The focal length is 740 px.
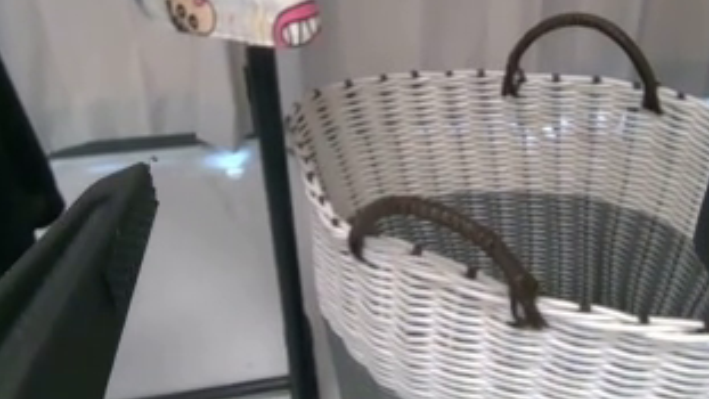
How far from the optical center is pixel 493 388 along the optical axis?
0.547 m

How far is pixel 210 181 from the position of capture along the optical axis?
1.399m

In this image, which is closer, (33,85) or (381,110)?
(381,110)

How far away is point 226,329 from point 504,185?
49.7 centimetres

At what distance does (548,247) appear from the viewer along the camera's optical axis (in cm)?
84.2

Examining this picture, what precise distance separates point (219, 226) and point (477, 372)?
82.0 centimetres

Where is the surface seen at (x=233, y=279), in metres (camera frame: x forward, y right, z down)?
(1.188, -0.193, 0.127)

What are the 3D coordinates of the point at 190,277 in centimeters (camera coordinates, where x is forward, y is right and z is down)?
(119.3, -26.3, 12.4)

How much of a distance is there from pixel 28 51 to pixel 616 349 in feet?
4.262

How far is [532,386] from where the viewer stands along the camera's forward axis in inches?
20.91

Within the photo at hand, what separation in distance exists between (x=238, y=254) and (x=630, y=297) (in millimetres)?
655

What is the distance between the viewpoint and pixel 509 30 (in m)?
1.471

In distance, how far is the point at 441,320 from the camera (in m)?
0.531

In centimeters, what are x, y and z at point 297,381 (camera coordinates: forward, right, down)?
(87.2, -6.7, 21.4)

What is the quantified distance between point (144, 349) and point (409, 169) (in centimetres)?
49.8

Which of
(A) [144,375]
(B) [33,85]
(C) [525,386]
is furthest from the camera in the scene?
(B) [33,85]

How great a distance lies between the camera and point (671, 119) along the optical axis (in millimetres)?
694

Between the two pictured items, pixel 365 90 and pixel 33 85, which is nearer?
pixel 365 90

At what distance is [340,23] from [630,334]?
3.507 ft

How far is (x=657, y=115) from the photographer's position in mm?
700

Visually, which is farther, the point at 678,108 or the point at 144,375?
the point at 144,375

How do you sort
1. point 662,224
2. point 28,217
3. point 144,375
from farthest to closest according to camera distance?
point 144,375, point 662,224, point 28,217

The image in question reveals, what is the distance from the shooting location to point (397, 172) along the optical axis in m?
0.832
